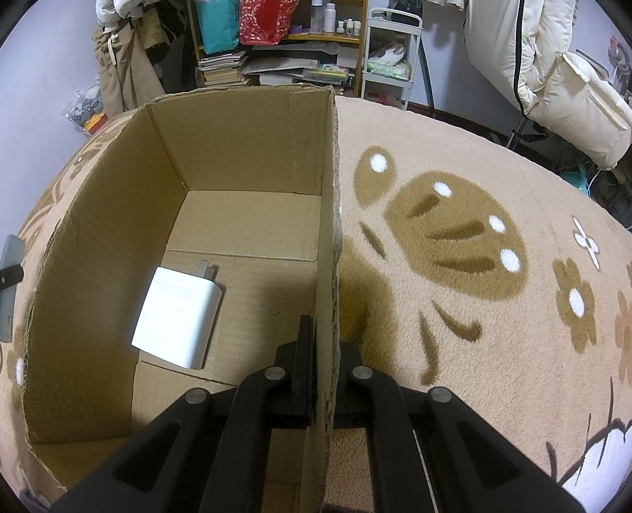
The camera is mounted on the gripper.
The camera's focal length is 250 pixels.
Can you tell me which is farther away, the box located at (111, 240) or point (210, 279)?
point (210, 279)

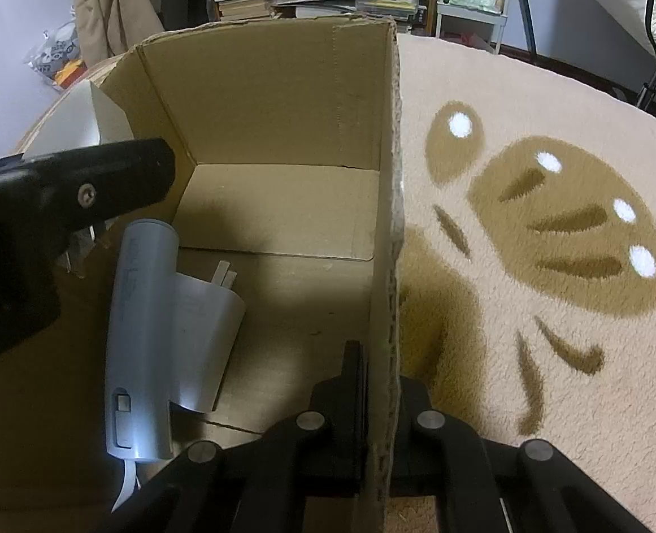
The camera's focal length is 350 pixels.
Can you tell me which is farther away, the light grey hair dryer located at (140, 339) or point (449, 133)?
point (449, 133)

